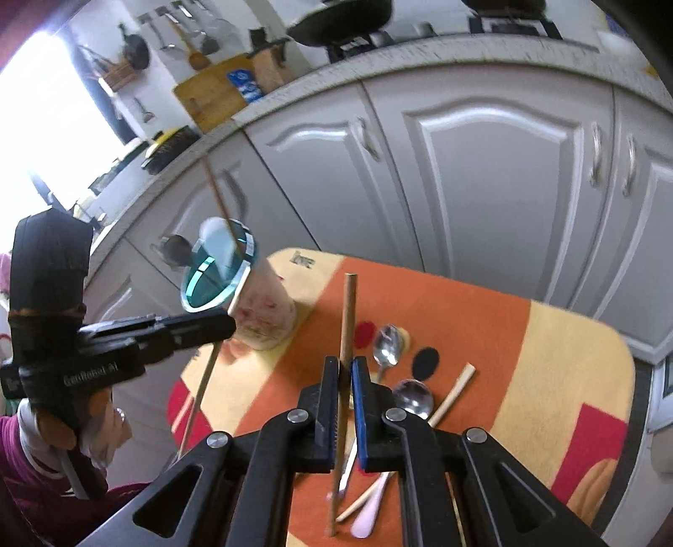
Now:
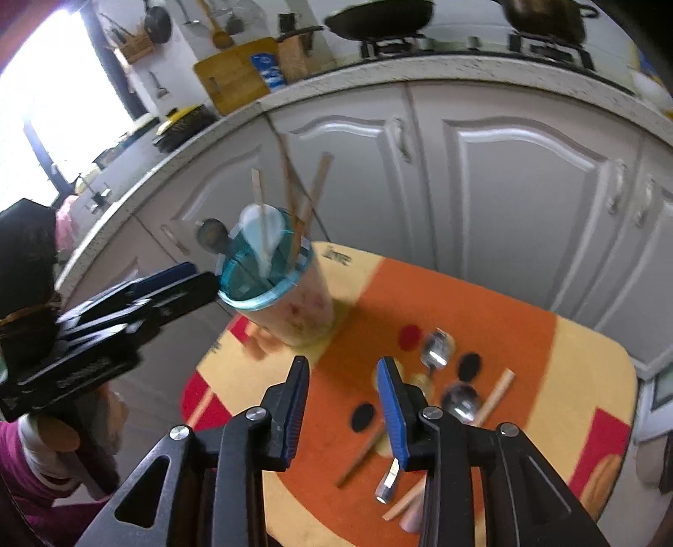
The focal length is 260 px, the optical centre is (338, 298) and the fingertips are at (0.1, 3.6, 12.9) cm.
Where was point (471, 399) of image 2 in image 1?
[421, 397]
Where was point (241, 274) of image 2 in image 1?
[205, 284]
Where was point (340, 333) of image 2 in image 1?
[298, 334]
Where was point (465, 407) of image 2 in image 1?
[414, 405]
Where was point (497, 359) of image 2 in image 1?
[457, 353]
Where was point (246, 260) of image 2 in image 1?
[209, 271]
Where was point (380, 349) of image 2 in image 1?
[335, 348]
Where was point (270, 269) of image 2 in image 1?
[227, 277]
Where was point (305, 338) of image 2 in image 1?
[265, 341]
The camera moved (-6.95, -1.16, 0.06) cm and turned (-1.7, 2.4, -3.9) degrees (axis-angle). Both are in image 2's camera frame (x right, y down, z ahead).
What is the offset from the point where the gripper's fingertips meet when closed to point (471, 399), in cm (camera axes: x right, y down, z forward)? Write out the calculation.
Same point in image 1: (421, 397)
Lens distortion: too large to triangulate
Estimated depth ~ 21.8 cm
Right of the camera ~ 13.1 cm
Down from the camera ~ 9.9 cm
Offset = (right, down, depth) - fingertips = (13.1, 9.9, 21.8) - (0.1, 3.6, 12.9) = (13.0, 6.3, 8.9) cm
If I closed now, would that point be between the fingertips? no
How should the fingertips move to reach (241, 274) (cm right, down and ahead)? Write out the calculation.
Same point in image 1: (205, 284)
Lens distortion: too large to triangulate
Estimated depth ~ 31.0 cm
Right of the camera ~ -12.3 cm
Down from the camera ~ -3.0 cm
Offset = (right, down, depth) - fingertips = (-12.3, -3.0, 31.0) - (0.1, 3.6, 12.9) = (-12.4, -6.6, 18.1) cm
If I closed now, would that point be between the fingertips? no
